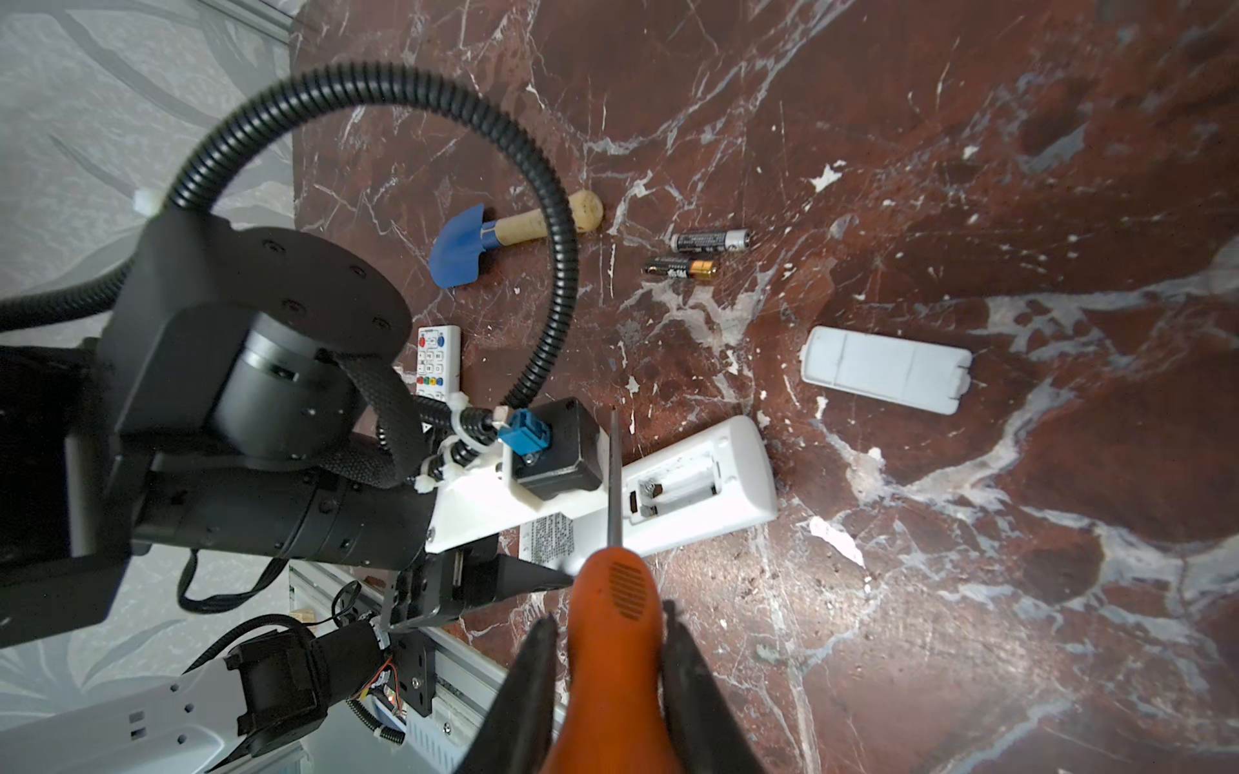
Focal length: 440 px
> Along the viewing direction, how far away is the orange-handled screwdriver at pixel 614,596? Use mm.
94 mm
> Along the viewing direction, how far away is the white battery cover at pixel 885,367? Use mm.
190 mm
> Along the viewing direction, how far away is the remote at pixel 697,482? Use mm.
231 mm
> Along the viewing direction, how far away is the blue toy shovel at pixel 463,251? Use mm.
366 mm
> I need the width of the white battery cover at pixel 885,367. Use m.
0.026 m
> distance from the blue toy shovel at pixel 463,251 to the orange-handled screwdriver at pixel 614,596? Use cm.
33.3 cm
